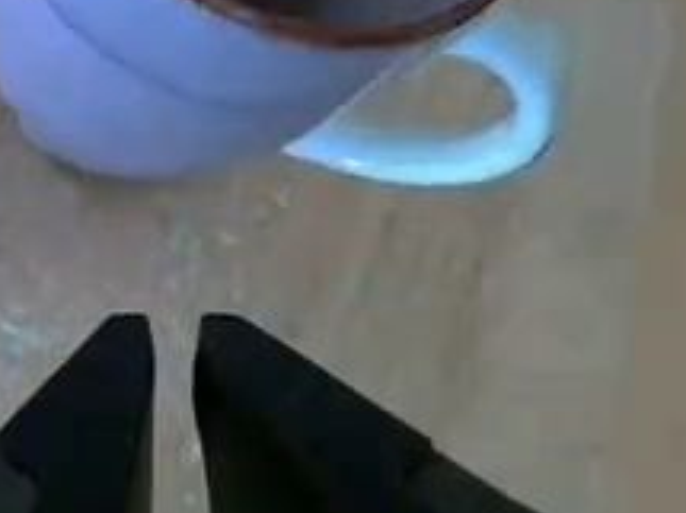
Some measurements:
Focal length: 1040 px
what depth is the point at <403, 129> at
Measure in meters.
0.278 m
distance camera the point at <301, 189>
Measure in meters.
0.259 m
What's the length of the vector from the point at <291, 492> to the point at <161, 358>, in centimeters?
16.0 cm
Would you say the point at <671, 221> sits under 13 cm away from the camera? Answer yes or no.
No
